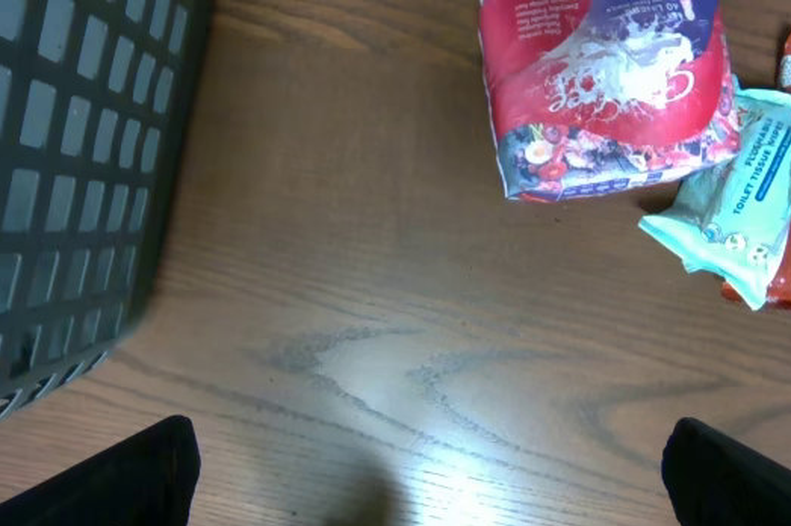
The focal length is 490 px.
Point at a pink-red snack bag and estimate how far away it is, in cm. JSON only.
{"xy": [610, 77], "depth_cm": 26.2}
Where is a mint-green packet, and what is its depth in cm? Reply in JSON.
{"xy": [723, 225], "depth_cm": 28.0}
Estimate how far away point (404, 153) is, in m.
0.334
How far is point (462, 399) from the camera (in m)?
0.342
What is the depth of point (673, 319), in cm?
33.0
